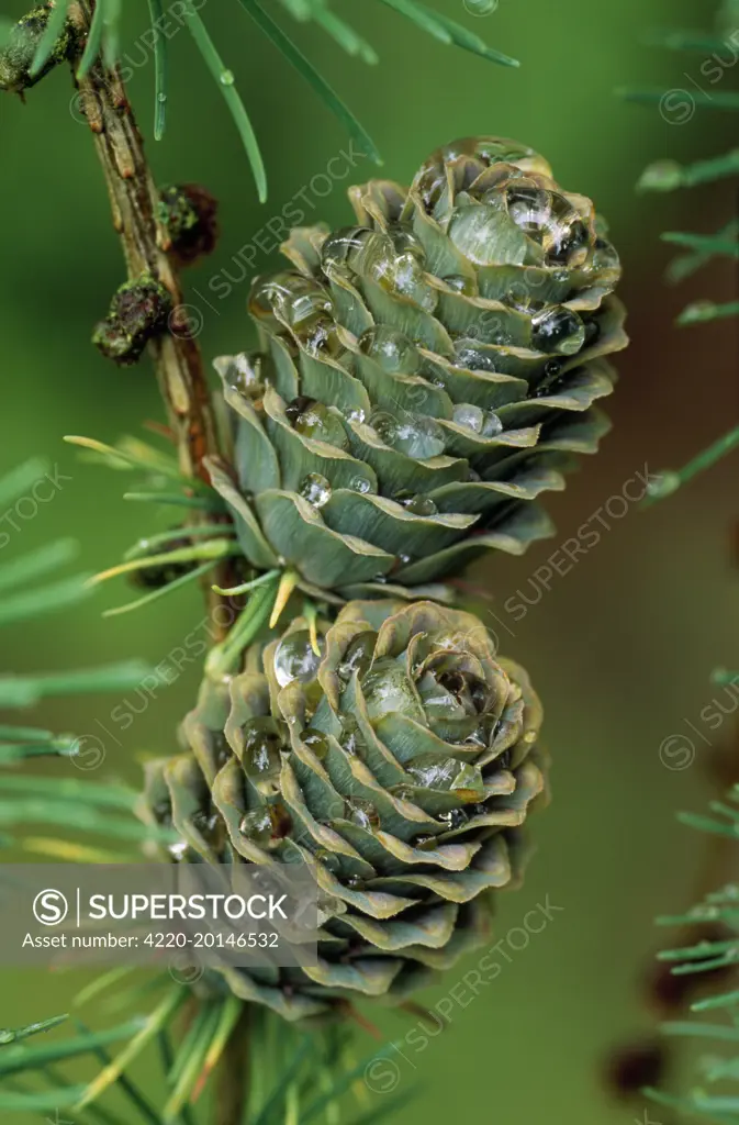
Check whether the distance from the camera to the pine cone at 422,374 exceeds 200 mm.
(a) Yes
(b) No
b

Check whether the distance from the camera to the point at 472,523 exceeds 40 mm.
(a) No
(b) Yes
b

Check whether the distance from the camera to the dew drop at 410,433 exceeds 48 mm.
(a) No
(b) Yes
b

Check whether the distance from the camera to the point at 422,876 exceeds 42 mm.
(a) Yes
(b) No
a

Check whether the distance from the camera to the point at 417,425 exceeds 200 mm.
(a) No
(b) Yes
a

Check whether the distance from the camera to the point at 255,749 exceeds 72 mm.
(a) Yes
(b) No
a

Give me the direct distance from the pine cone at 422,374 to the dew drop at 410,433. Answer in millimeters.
3 mm

